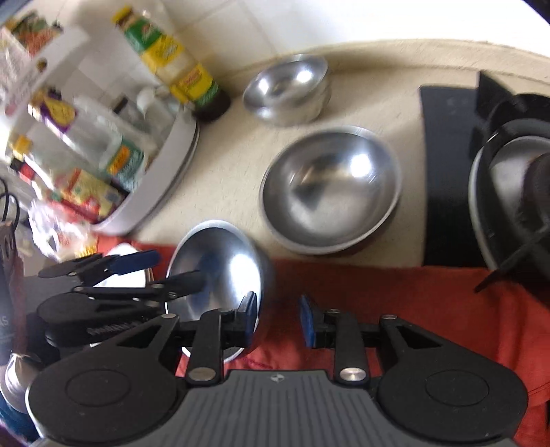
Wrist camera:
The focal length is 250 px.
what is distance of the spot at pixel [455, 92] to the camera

21.1 cm

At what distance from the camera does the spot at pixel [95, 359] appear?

5.2 cm

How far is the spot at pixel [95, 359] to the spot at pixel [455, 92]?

36.8 cm

